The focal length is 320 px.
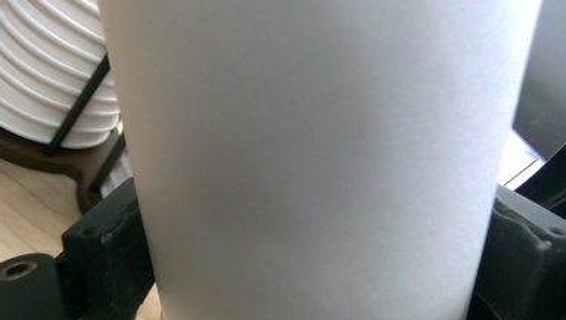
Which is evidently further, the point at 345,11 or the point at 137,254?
the point at 137,254

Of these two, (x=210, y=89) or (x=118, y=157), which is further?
(x=118, y=157)

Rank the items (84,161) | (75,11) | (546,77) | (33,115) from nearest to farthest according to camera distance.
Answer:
(75,11) → (33,115) → (84,161) → (546,77)

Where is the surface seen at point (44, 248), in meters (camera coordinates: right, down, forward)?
(-0.133, 0.049, 0.174)

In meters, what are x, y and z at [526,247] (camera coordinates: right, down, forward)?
(0.047, 0.017, 0.062)

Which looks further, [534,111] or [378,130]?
[534,111]

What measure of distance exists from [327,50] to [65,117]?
212 mm

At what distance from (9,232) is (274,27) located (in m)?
0.202

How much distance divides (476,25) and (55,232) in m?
0.223

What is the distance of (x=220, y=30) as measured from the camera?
4.0cm

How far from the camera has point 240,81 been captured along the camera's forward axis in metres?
0.042

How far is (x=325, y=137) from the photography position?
44 mm

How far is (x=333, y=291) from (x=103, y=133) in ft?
0.742

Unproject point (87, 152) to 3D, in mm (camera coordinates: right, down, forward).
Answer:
(-140, -5, 226)

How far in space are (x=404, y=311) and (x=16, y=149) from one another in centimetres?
23.3

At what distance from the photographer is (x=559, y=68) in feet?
7.609

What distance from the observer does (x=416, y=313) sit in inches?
2.31

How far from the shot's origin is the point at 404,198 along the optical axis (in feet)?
0.157

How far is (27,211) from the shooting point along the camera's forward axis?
182 millimetres

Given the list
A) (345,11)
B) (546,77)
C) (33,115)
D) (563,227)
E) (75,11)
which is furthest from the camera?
(546,77)

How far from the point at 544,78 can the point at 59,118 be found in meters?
3.069

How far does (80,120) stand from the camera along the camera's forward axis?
204 mm

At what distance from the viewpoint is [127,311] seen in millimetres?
66
